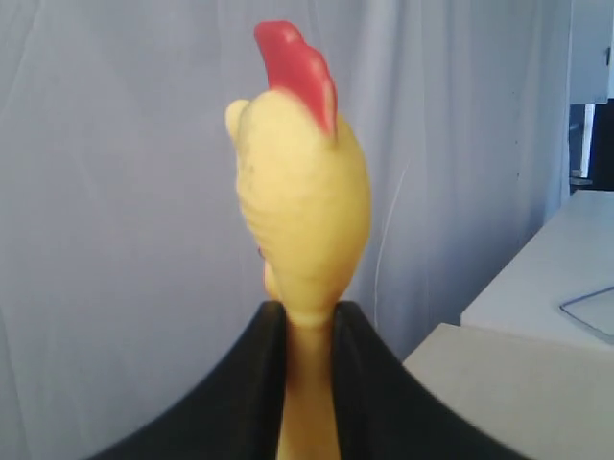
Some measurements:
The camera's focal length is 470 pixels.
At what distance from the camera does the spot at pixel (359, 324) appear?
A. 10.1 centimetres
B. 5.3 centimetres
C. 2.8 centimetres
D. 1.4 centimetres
A
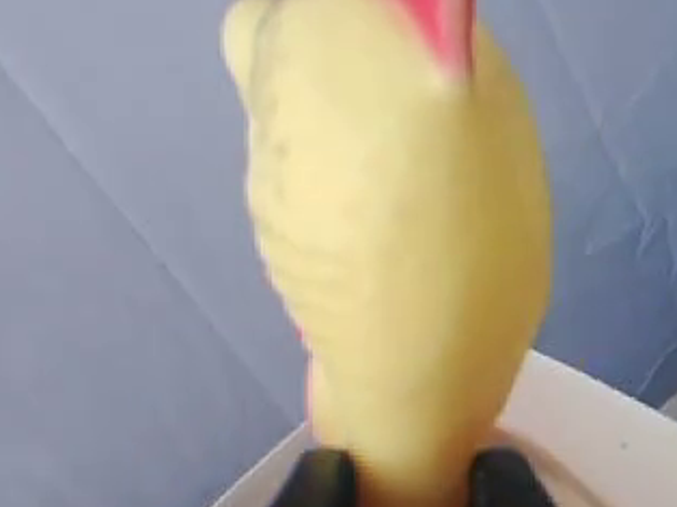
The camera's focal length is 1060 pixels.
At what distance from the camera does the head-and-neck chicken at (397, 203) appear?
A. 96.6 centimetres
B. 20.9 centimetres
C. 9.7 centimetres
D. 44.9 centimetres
C
